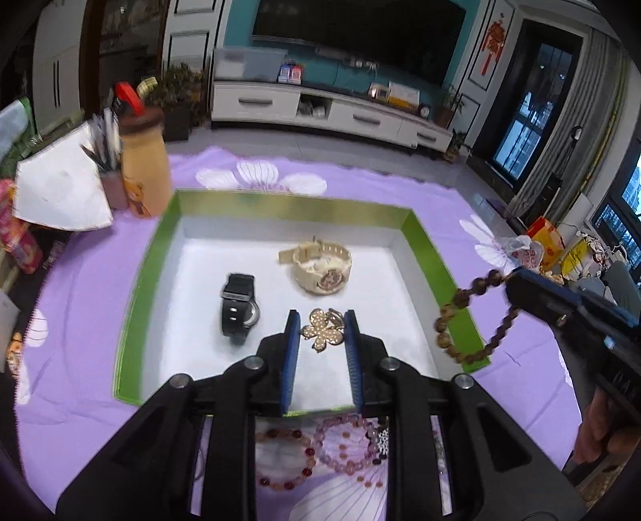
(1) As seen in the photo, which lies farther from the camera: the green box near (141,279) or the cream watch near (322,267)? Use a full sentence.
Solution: Between the cream watch near (322,267) and the green box near (141,279), the one that lies farther from the camera is the cream watch.
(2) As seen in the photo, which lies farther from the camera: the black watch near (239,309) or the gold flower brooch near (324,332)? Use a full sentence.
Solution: Between the gold flower brooch near (324,332) and the black watch near (239,309), the one that lies farther from the camera is the black watch.
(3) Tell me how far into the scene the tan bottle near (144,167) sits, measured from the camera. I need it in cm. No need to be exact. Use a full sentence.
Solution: Relative to the camera, the tan bottle near (144,167) sits at a depth of 23 centimeters.
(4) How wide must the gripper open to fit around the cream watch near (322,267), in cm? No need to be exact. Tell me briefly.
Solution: In reality, the cream watch near (322,267) is 7 centimeters wide.
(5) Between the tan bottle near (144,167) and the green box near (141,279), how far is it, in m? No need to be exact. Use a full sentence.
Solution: Measured point to point, the green box near (141,279) and the tan bottle near (144,167) are 0.17 meters apart.
